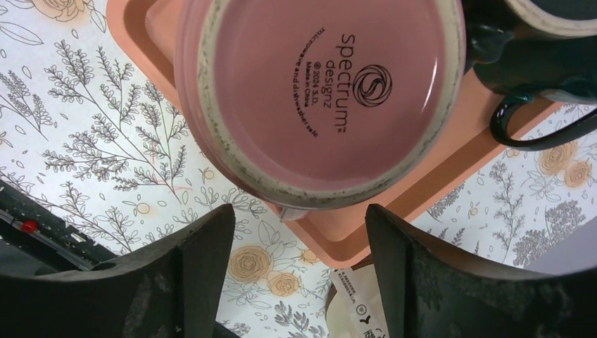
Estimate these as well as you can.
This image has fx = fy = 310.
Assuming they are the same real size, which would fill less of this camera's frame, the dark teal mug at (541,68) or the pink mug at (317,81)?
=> the dark teal mug
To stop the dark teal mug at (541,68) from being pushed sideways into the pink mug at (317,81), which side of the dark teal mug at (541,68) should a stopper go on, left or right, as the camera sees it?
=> left
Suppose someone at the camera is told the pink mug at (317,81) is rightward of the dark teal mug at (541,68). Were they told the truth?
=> no
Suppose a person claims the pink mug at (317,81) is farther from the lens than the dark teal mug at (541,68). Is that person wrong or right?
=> wrong
